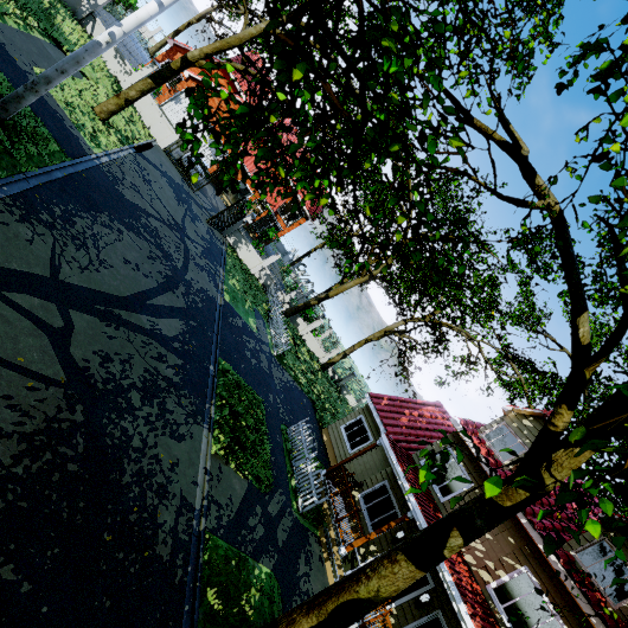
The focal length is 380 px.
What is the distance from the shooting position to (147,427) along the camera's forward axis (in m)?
8.09

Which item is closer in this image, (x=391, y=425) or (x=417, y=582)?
(x=417, y=582)

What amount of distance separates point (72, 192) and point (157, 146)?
14.3 metres

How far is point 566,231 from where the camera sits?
7587 mm

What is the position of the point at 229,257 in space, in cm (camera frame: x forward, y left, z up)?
(2494, 540, 354)

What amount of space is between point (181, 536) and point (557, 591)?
10587 millimetres

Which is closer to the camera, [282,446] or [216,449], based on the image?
[216,449]

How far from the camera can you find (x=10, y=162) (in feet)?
29.8

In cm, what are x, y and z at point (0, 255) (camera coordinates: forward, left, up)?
(719, 562, 103)

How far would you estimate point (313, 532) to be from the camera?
40.3 feet

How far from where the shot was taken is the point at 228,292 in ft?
65.2

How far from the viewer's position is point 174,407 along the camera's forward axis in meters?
9.45

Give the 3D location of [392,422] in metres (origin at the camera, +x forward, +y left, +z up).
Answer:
(18.68, -3.99, -5.52)

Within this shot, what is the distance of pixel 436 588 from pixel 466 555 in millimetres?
1431

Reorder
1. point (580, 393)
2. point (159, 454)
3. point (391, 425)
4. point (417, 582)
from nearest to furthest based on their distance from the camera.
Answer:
point (580, 393), point (159, 454), point (417, 582), point (391, 425)

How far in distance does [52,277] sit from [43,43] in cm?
1233

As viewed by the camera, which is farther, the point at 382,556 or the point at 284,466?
the point at 284,466

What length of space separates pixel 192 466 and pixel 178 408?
154 centimetres

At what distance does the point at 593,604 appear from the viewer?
30.1ft

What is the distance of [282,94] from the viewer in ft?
13.2

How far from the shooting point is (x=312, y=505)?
12.2m

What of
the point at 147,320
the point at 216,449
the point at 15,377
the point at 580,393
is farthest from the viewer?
the point at 147,320

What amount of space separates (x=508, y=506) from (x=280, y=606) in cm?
577
